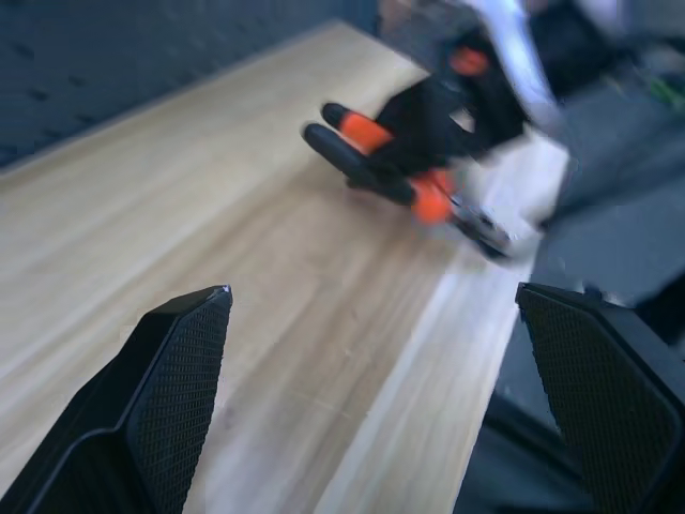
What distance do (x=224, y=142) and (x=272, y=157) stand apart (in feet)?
0.115

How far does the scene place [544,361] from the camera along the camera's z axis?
0.092 meters

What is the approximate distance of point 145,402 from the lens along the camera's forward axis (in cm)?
6.2

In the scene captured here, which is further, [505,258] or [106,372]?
[505,258]

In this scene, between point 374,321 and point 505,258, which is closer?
point 374,321

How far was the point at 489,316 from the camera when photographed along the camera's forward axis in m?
0.263

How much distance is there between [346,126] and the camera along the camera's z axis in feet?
0.913

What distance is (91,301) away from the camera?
0.203m

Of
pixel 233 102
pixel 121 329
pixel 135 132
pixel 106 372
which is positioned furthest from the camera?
pixel 233 102

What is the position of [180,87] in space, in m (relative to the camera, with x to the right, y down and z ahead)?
(-0.125, -0.132, 0.320)

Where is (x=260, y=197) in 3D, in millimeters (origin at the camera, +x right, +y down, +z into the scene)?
(-54, -40, 274)

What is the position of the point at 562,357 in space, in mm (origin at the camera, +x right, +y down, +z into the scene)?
(44, 20, 85)

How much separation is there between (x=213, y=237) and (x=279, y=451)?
0.406 feet

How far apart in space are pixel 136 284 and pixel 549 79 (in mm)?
229

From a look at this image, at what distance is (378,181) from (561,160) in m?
0.242

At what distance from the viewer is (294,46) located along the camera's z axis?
412mm

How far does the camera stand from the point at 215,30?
31.7 centimetres

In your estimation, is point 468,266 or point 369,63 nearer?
point 468,266

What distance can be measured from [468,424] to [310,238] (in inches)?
5.41

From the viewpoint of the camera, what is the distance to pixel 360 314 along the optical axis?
9.41 inches

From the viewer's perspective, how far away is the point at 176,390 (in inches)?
2.84

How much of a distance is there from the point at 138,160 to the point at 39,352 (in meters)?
0.133

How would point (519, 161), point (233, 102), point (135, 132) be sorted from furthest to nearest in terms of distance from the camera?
point (519, 161)
point (233, 102)
point (135, 132)
